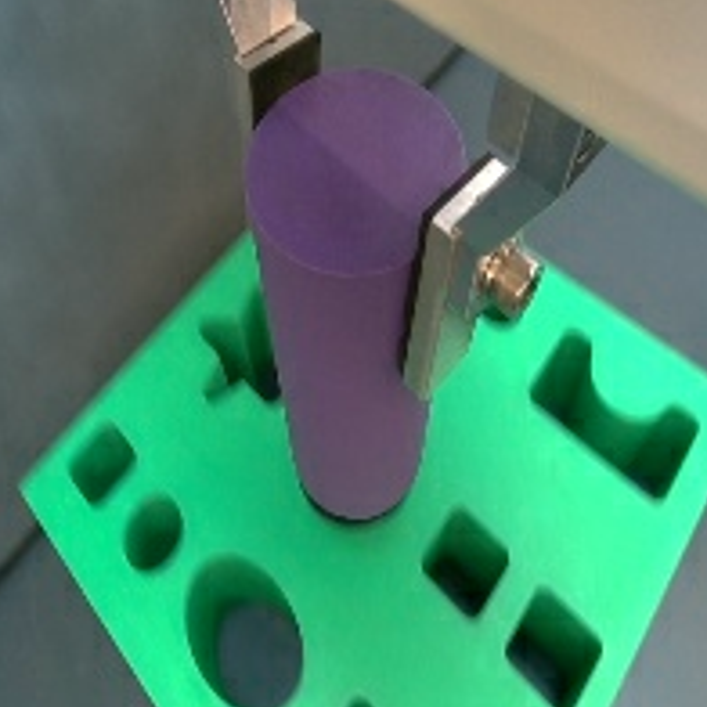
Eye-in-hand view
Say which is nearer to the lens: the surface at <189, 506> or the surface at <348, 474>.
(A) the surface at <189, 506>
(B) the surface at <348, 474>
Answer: (B) the surface at <348, 474>
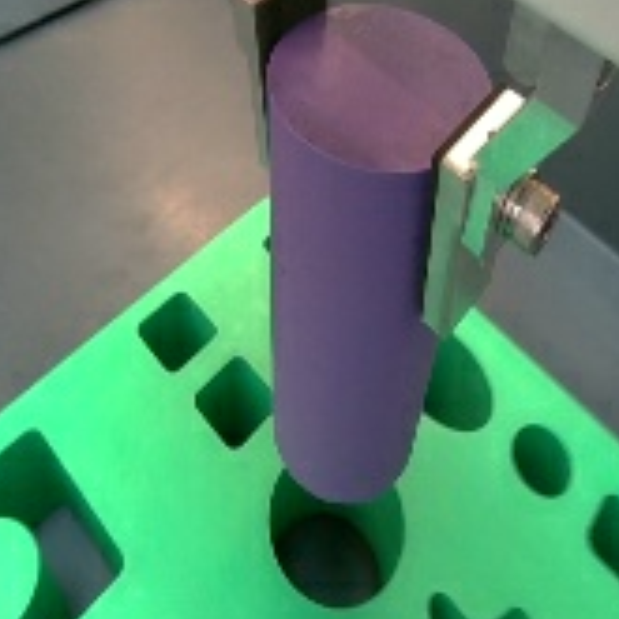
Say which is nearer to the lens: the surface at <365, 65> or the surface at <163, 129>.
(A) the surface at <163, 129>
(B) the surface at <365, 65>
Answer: (B) the surface at <365, 65>
